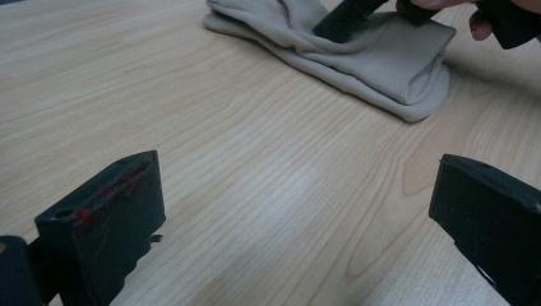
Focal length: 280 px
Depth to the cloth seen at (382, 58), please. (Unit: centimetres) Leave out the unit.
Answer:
21.5
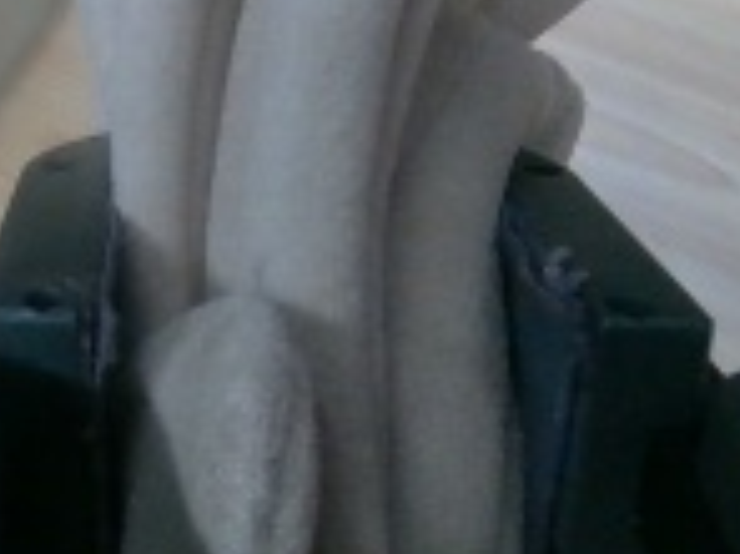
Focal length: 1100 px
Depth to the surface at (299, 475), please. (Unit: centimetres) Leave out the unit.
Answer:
7.6
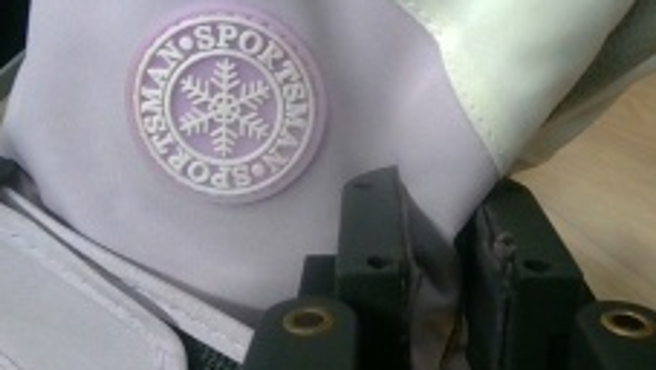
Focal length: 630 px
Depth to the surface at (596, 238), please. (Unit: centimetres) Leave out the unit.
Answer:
26.7
